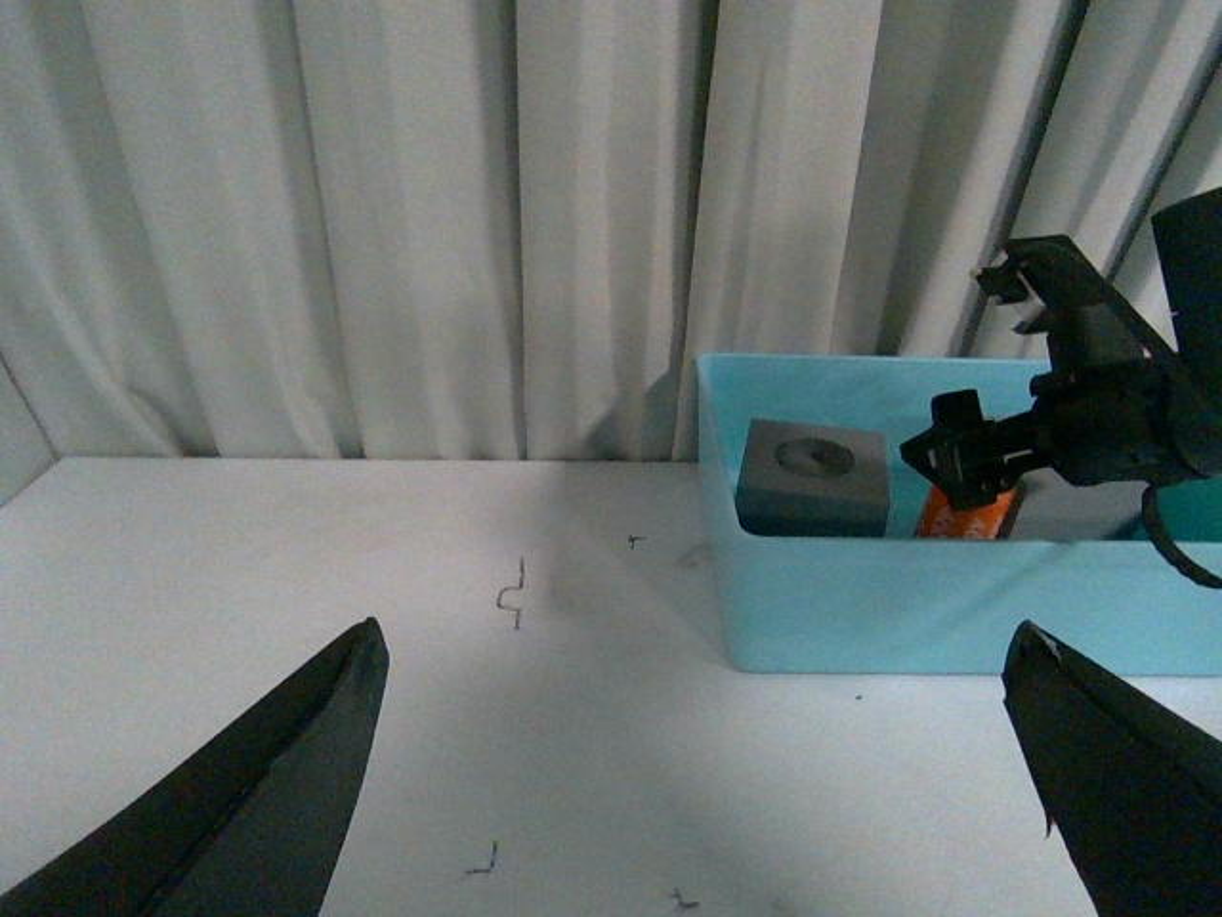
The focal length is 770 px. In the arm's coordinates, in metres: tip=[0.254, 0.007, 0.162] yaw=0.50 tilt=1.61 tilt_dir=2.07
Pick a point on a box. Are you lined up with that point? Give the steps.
Box: pixel (915, 610)
Spot straight below the gripper: below the picture
Gap right in the picture ≈ 0.161 m
Gap up in the picture ≈ 0.246 m
Picture right, in the arm's axes = (cos(yaw), sin(yaw)) = (cos(0.50), sin(0.50)) = (0.878, 0.479)
Picture up, in the arm's axes = (-sin(yaw), cos(yaw)) = (-0.479, 0.878)
Move = gap right × picture right + gap up × picture up = 0.161 × (0.878, 0.479) + 0.246 × (-0.479, 0.878) = (0.024, 0.293) m
New position = tip + move = (0.254, 0.007) + (0.024, 0.293) = (0.278, 0.300) m
Length of the move = √(0.024² + 0.293²) = 0.294 m
Lined up (within 0.02 m)? 0.294 ≥ 0.02, so no
